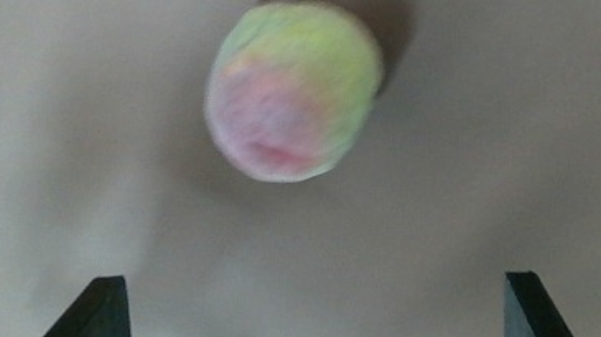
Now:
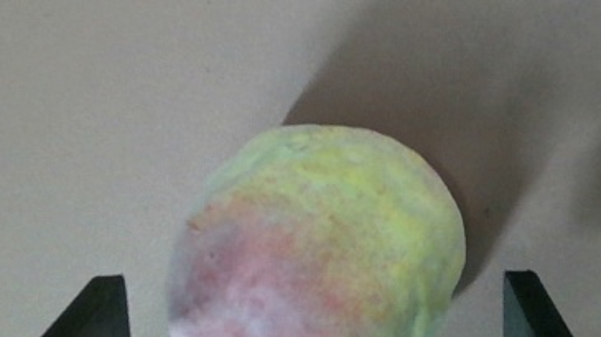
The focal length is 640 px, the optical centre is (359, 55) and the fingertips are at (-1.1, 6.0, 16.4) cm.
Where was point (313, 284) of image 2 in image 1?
[298, 98]
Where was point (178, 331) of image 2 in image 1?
[220, 129]
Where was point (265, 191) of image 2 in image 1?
[265, 49]
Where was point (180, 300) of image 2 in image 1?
[221, 113]
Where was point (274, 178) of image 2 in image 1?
[269, 41]
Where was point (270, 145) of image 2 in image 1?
[262, 19]
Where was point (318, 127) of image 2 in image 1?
[289, 4]
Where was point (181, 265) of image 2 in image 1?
[220, 94]
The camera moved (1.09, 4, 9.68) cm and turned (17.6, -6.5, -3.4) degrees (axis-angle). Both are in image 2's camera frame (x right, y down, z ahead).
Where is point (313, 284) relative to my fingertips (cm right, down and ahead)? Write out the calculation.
Same point in image 1: (298, 98)
Lens distortion: small
With the camera's turn undone = (298, 98) rotated by (-17.6, 6.5, 3.4) degrees = (361, 304)
Parallax in x = 361 - 313 = 48 px
Pixels from centre = 361 - 359 = 2 px
Depth = (focal length · move right - pixels from centre · move ahead) / parallax = (640 · 1.09 - 2 · 9.68) / 48 = (697.6 - 19.36) / 48 = 678.24 / 48 = 14.1 cm
Right of the camera = (x - centre x) · depth / focal length = (313 - 359) · 14.1 / 640 = -1.0 cm
Down from the camera = (y - centre y) · depth / focal length = (284 - 55) · 14.1 / 640 = 5.0 cm
From the fingertips = (right, down, depth) - fingertips = (-1.0, 5.0, 14.1) - (-1.1, 6.0, 16.4) = (0.1, -1.0, -2.3) cm
Is that point where the fingertips would close? maybe
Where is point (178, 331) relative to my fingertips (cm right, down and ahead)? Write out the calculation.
Same point in image 1: (220, 129)
Lens distortion: small
With the camera's turn undone = (220, 129) rotated by (-17.6, 6.5, 3.4) degrees = (276, 332)
Parallax in x = 276 - 178 = 98 px
Pixels from centre = 276 - 359 = -83 px
Depth = (focal length · move right - pixels from centre · move ahead) / parallax = (640 · 1.09 - (-83) · 9.68) / 98 = (697.6 - (-803.44)) / 98 = 1501.04 / 98 = 15.3 cm
Right of the camera = (x - centre x) · depth / focal length = (178 - 359) · 15.3 / 640 = -4.3 cm
Down from the camera = (y - centre y) · depth / focal length = (331 - 55) · 15.3 / 640 = 6.6 cm
From the fingertips = (right, down, depth) - fingertips = (-4.3, 6.6, 15.3) - (-1.1, 6.0, 16.4) = (-3.2, 0.6, -1.1) cm
Is that point where the fingertips would close? maybe
